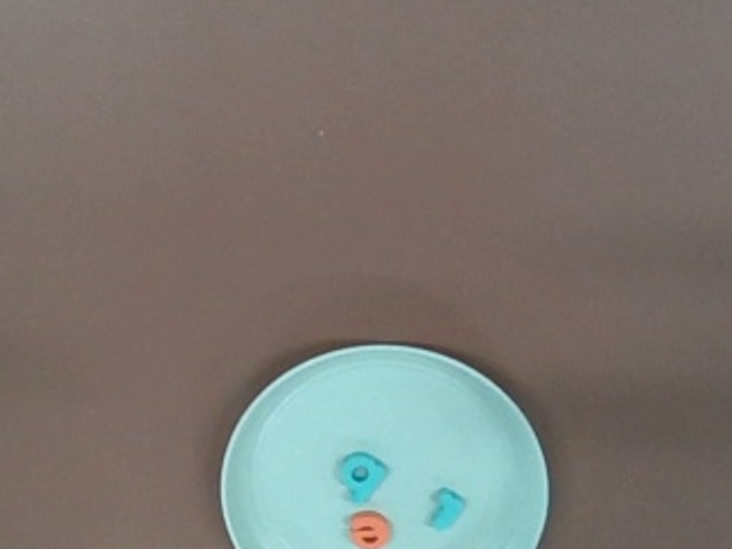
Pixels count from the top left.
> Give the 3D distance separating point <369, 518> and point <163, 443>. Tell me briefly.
Somewhere around 0.140 meters.
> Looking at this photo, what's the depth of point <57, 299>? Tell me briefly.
About 0.525 meters from the camera.
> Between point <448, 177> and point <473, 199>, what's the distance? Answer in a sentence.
I get 0.019 meters.
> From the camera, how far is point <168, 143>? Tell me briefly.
0.500 meters or so.
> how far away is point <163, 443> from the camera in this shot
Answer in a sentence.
Its depth is about 0.551 meters.
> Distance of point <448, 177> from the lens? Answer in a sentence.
Its depth is about 0.504 meters.
